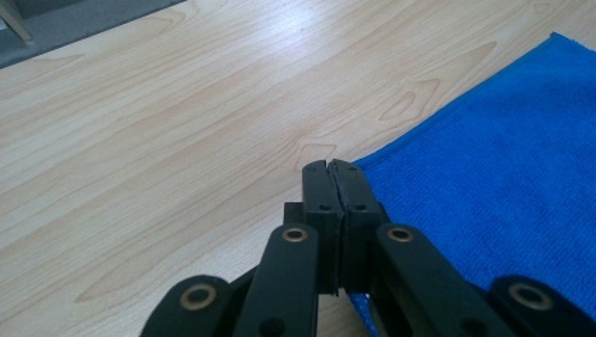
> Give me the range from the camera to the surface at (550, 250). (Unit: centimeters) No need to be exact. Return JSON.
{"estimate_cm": 16}
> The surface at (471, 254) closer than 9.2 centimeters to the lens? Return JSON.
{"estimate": false}
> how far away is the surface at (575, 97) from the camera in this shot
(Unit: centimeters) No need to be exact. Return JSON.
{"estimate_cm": 21}
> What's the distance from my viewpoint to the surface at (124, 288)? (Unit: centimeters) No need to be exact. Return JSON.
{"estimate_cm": 15}
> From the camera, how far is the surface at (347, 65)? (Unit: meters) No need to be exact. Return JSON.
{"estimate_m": 0.23}
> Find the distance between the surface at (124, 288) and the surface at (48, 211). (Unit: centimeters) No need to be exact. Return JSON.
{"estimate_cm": 7}
